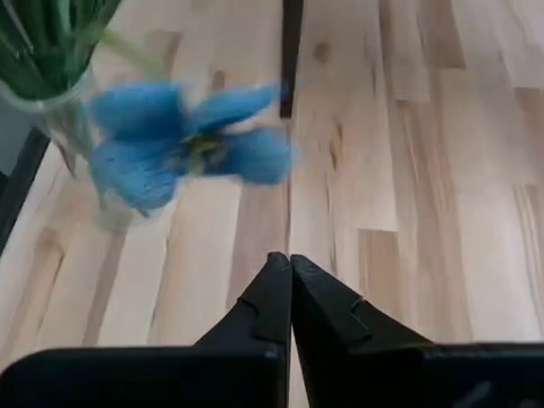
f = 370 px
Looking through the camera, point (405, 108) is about 14.4 inches away.
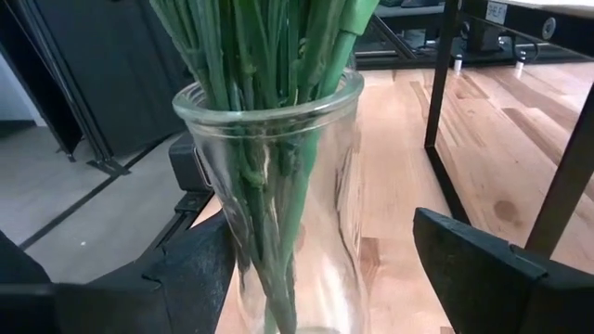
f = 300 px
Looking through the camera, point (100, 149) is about 79.2 inches away.
